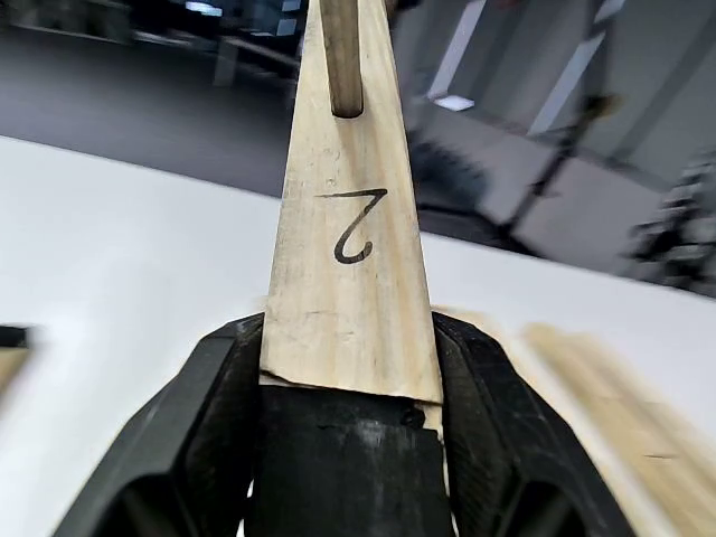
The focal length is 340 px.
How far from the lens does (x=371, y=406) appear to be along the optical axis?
7.3 centimetres

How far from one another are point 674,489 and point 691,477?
1.9 centimetres

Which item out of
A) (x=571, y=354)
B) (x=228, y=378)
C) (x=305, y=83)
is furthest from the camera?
(x=571, y=354)

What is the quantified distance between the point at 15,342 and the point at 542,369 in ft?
1.186

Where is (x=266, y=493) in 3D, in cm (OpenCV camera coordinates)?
(-1.8, 3.9, 6.6)

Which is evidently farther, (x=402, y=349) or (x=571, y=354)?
(x=571, y=354)

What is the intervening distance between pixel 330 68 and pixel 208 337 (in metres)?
0.091

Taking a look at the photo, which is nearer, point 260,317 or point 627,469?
point 260,317

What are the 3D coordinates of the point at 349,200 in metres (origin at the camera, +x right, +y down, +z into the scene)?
(-0.003, -0.028, 0.101)

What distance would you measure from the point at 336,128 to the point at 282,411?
9.2 cm

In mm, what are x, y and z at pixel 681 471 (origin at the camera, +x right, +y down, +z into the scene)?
(230, 126, 237)

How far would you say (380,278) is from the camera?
0.089m

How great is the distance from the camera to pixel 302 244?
0.095 metres

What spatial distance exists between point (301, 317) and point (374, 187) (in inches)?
1.87

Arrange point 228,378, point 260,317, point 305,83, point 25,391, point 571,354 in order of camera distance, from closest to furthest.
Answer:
point 228,378
point 260,317
point 305,83
point 25,391
point 571,354

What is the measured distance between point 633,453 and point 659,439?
0.029 meters

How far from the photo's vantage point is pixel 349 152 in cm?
11.0

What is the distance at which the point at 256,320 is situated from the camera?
8.4 centimetres

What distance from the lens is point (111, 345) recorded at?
0.634ft

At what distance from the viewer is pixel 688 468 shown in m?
0.240

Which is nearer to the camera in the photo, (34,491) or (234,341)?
(234,341)

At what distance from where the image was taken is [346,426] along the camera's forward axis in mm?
71

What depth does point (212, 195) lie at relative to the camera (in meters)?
0.385
